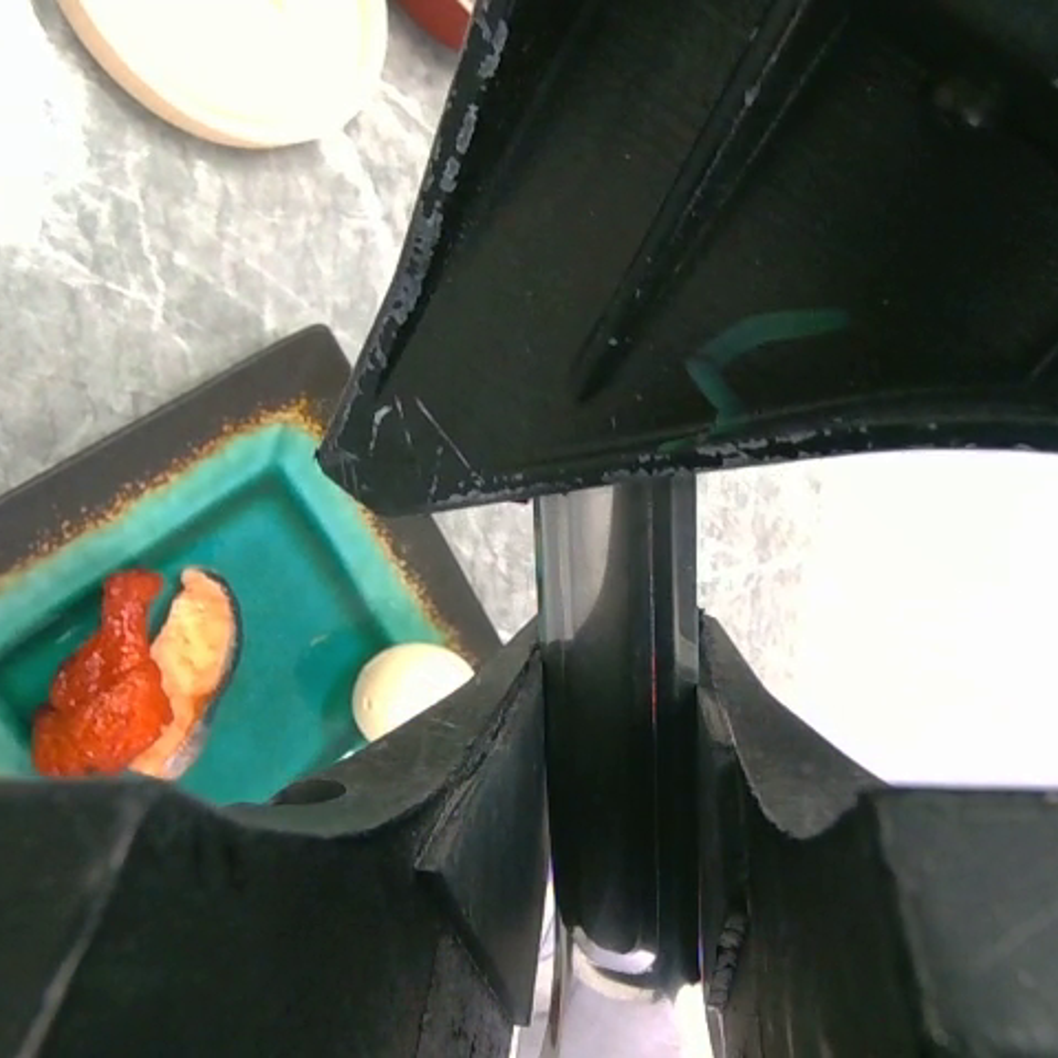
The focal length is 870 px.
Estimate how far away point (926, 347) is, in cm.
8.1
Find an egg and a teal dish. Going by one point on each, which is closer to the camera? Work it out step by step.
Egg: pixel (406, 677), depth ~ 36.0 cm
Teal dish: pixel (221, 490), depth ~ 32.7 cm
Compare the depths: 32.7 < 36.0
Closer: teal dish
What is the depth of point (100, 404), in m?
0.304
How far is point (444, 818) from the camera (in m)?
0.070
